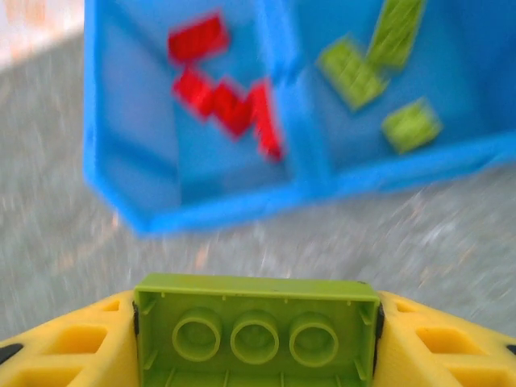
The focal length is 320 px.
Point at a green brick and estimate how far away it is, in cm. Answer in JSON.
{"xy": [214, 330], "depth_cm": 7.6}
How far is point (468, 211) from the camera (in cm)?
24.4
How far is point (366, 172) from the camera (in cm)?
21.8
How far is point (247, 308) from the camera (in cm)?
7.8
